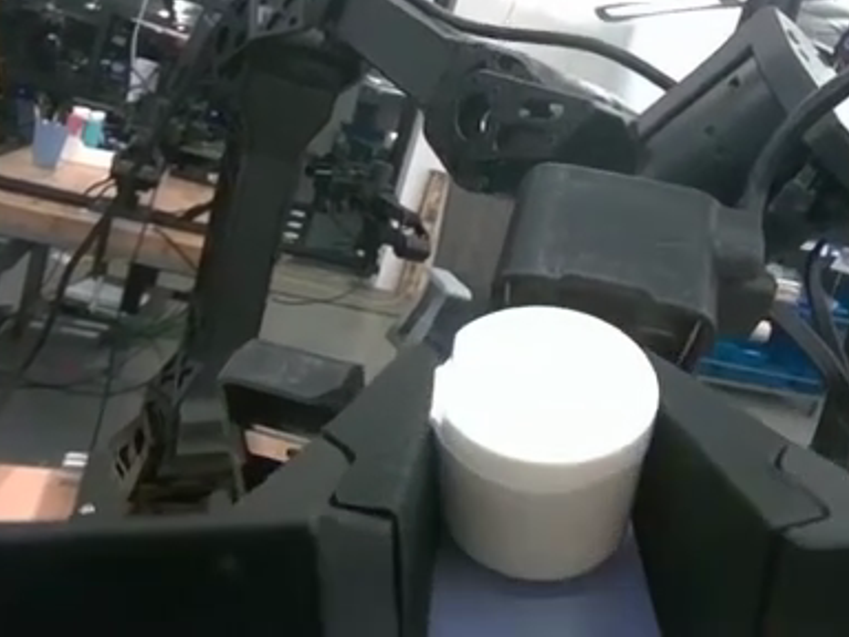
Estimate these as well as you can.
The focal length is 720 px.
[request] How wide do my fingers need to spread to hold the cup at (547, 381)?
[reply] Around 26 mm across.
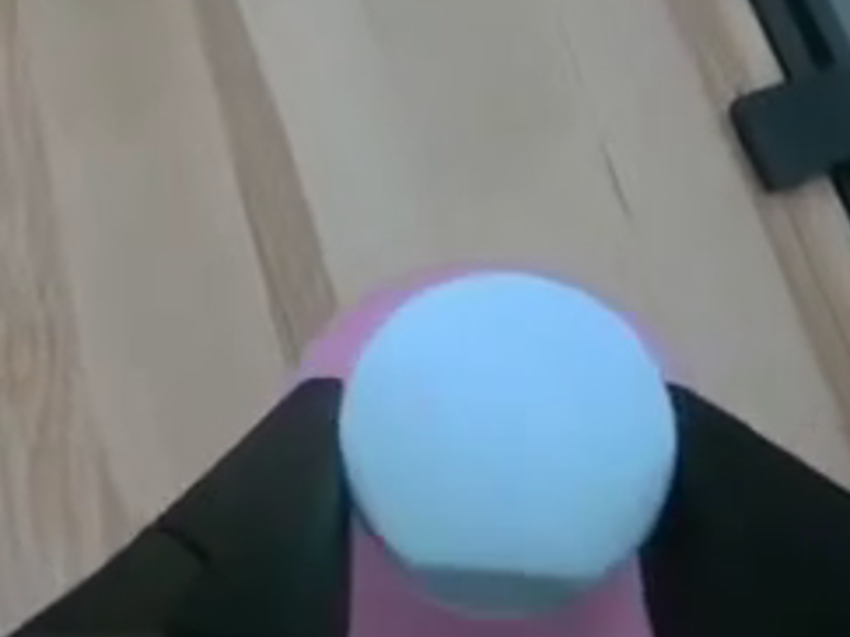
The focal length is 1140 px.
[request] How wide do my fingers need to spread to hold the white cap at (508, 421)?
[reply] Around 27 mm across.
